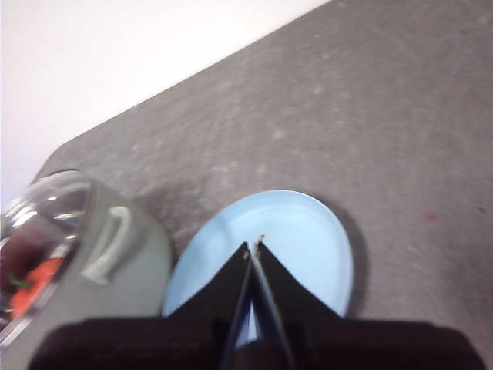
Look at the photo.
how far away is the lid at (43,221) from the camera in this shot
Close to 17.2 in.
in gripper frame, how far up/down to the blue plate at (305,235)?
Move the gripper 4.0 in down.
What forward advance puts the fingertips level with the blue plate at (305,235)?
About 7.5 in along the axis.
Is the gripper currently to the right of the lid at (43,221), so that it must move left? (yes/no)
yes
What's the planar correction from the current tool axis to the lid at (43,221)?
Move the gripper 10.3 in left and 5.1 in down.
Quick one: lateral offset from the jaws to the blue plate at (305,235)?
About 2.1 in right, I think.
